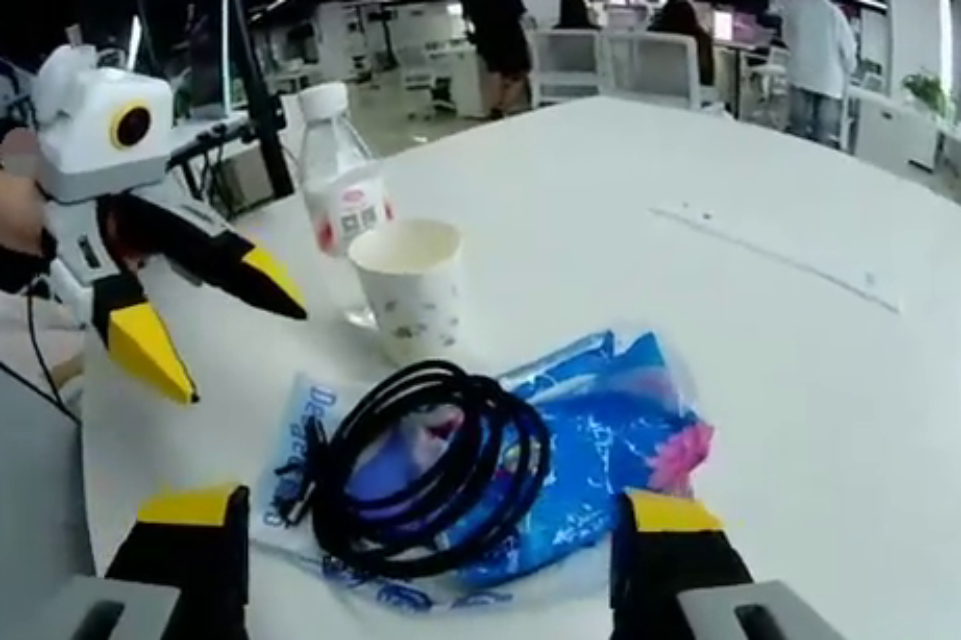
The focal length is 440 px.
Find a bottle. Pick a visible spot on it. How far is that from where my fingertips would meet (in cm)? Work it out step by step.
Where the fingertips would meet: pixel (460, 481), depth ≈ 12.8 cm
Bottle: pixel (342, 180), depth ≈ 26.9 cm
Ahead = object depth − fingertip depth = 26.9 − 12.8 = 14.1 cm
Right of the fingertips ≈ -6.2 cm
Down from the fingertips ≈ -13.2 cm
Total distance = √(ahead² + right² + down²) = √(14.1² + (-6.2)² + (-13.2)²) = 20.3 cm
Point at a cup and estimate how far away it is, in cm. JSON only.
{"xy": [415, 251], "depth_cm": 28.5}
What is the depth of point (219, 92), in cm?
47.9
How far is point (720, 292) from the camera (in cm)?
29.1
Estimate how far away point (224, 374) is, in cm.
30.8
